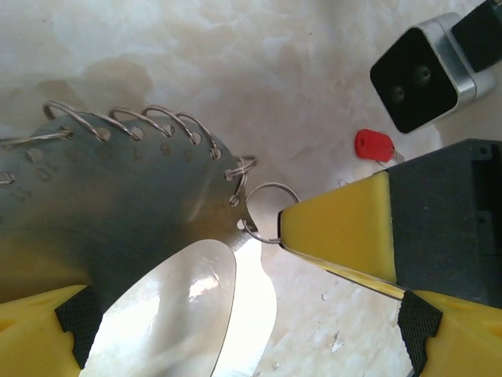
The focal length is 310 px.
what sideways move puts the gripper in line with the red-headed key? Right 0.097m
Estimate how much forward motion is left before the fingertips come level with the red-headed key. 0.161m
